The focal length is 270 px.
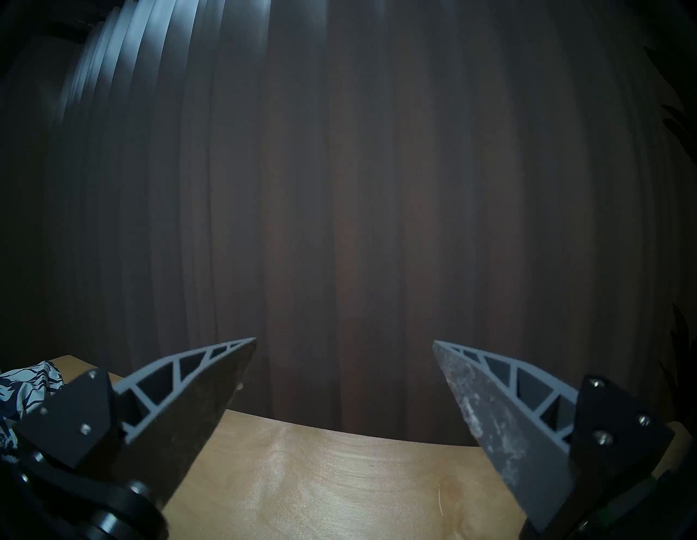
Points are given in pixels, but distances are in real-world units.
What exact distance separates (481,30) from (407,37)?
0.740ft

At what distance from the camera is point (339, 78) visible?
0.775 meters

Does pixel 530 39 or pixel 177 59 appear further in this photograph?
pixel 177 59

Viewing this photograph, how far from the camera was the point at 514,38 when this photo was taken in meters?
0.616

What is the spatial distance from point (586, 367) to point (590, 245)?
1.138 feet

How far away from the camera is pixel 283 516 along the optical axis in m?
0.199

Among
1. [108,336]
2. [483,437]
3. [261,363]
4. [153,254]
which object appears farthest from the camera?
[108,336]

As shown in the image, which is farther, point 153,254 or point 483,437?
point 153,254

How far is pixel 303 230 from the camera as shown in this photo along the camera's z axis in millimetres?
852

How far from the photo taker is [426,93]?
701mm

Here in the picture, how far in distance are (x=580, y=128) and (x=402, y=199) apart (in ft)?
1.772

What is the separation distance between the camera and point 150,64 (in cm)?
101.7

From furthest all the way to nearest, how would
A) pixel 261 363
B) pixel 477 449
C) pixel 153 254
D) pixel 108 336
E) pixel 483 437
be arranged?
pixel 108 336 → pixel 153 254 → pixel 261 363 → pixel 477 449 → pixel 483 437

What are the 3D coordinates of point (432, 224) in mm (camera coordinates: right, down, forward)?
(244, -122, 724)

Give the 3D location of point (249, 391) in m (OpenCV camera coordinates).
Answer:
(-0.355, 0.463, 0.954)

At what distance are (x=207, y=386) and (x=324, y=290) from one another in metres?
0.772

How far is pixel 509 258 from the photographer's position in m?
0.674

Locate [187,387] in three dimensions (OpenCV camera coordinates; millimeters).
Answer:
(-44, 34, 69)

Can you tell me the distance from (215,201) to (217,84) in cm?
46.9

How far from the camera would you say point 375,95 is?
745mm

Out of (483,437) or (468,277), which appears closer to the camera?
(483,437)

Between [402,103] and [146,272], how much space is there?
1.189 meters

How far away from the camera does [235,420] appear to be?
0.343m
